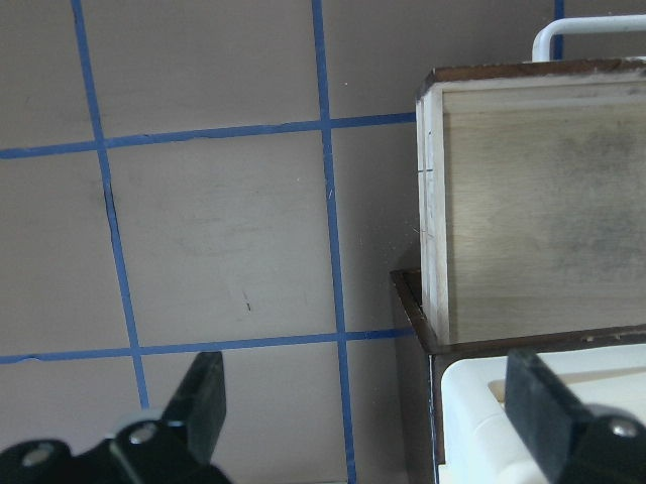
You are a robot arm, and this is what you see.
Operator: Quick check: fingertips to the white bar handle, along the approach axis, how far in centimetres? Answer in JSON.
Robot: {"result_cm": 21.9}
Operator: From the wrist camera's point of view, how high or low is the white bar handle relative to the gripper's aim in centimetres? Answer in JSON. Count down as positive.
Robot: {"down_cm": -15.4}
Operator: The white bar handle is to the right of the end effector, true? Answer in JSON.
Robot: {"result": true}
